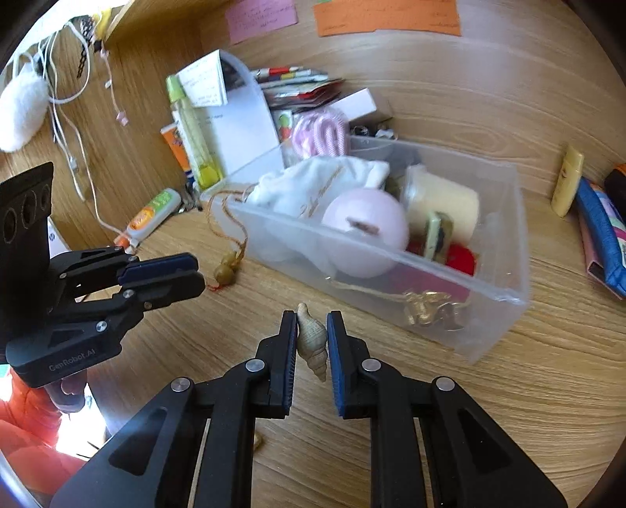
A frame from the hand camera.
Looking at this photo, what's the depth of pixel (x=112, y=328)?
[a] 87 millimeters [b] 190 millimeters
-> [a]
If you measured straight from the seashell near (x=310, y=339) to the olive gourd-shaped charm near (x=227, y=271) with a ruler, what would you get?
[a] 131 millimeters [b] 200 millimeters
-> [a]
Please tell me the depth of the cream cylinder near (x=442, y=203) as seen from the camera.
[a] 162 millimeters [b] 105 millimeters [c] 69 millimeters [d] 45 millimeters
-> [a]
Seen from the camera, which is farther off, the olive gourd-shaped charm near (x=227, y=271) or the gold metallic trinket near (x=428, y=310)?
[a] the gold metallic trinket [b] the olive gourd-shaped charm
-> [b]
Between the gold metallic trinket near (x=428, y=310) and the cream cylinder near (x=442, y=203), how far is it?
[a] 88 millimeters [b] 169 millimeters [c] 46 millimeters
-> [a]
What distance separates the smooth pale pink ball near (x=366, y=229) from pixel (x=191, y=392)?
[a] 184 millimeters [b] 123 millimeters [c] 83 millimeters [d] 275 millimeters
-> [b]
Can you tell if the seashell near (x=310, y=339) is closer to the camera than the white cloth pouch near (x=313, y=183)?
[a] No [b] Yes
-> [b]
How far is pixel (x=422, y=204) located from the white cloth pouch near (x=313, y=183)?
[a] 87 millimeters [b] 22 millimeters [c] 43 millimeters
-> [a]
